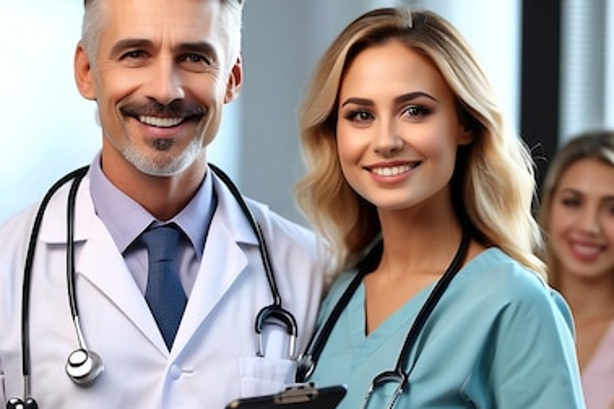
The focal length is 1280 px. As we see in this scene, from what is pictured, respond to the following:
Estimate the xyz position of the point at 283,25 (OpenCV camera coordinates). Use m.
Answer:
(-0.11, -0.81, 5.81)

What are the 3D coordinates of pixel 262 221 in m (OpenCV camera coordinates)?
(-0.07, 0.03, 1.94)

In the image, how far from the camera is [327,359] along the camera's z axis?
5.93ft

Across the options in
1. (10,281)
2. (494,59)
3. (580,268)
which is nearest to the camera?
(10,281)

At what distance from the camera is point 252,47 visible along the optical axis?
5816mm

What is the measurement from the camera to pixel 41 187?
5.81 m

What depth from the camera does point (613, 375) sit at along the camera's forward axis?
243 cm

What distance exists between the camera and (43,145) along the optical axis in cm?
578

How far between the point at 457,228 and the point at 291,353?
11.8 inches

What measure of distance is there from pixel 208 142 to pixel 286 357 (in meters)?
0.32

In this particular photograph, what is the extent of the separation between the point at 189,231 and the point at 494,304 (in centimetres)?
46

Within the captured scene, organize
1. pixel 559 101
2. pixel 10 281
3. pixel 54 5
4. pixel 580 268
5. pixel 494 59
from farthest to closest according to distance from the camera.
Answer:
pixel 54 5, pixel 494 59, pixel 559 101, pixel 580 268, pixel 10 281

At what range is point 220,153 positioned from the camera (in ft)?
19.3

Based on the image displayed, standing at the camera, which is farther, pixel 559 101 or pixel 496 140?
pixel 559 101

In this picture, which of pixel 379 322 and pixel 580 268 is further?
pixel 580 268

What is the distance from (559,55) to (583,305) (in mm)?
1002

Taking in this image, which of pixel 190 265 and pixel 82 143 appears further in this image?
pixel 82 143

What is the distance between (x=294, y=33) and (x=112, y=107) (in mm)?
4118

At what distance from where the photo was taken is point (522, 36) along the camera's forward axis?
346 cm

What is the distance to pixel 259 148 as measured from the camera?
19.1 feet

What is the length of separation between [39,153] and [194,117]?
13.6 ft

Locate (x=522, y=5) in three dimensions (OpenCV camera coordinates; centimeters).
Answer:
(57, -53, 347)

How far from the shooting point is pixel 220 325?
1.76 meters
